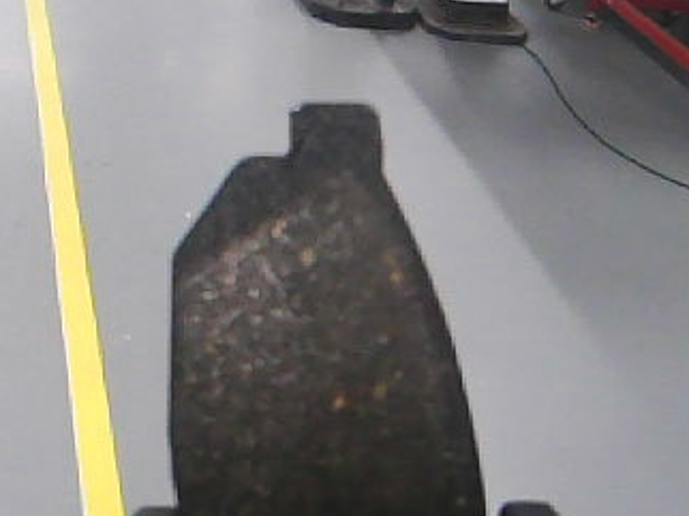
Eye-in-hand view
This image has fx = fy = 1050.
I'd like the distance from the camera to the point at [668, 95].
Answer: 11.0 ft
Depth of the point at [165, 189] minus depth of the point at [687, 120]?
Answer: -3.1 ft
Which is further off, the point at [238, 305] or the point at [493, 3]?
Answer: The point at [493, 3]
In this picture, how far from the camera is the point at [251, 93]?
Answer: 9.1 ft
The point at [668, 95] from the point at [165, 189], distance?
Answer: 5.9 ft
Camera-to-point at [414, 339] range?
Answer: 0.4 ft
